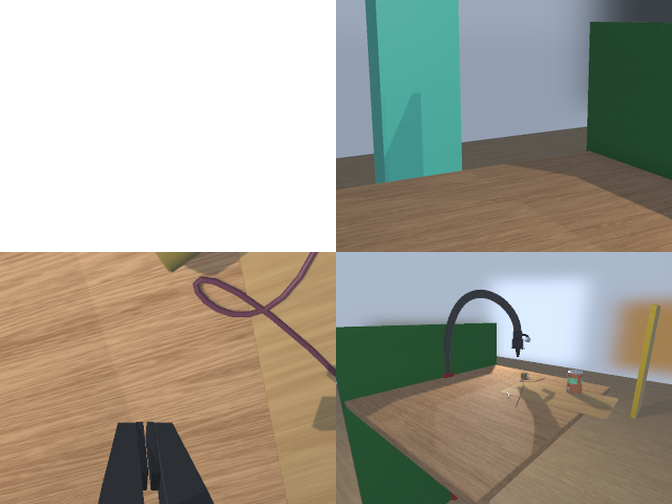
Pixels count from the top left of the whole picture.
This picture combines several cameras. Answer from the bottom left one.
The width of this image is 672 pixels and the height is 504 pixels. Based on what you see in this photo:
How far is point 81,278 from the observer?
223mm

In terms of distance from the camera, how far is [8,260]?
0.687 feet

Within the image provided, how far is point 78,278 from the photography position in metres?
0.222

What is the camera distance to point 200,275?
0.772ft
